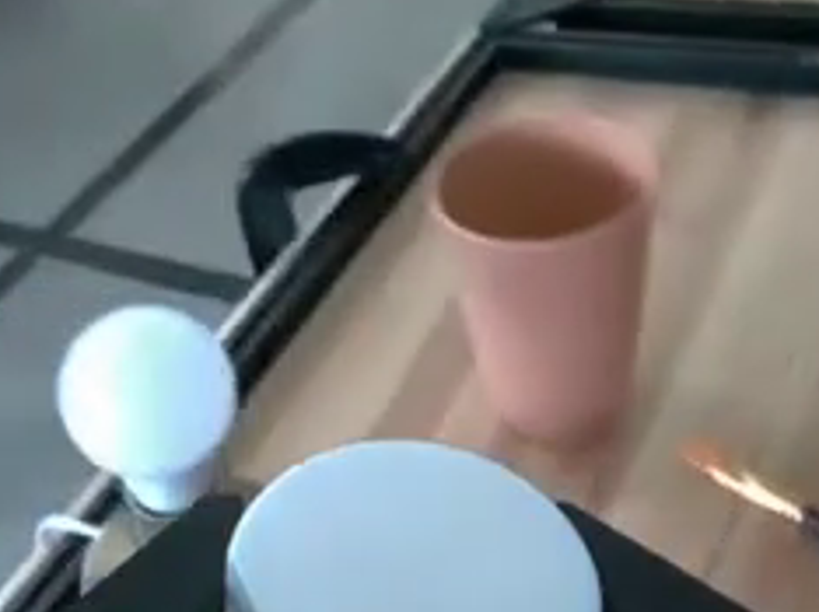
What's the actual width across the orange cup?
2.7 inches
The orange cup — real length?
5.3 inches
